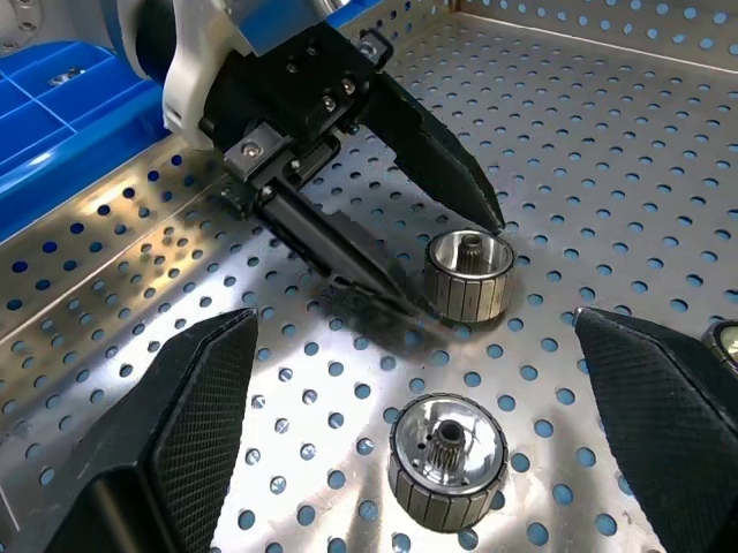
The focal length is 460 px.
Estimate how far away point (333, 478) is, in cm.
16.7
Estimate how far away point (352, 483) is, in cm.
16.5
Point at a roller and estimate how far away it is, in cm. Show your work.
Pixel: (449, 460)
Edges: (420, 525), (467, 398)
Apparent size = sqrt((467 - 420)^2 + (525 - 398)^2) = 135 px
Real size ≈ 4.3 cm
Distance = focal length * real size / apparent size = 460 * 4.3 / 135 = 14.7 cm
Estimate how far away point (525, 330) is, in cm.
18.9
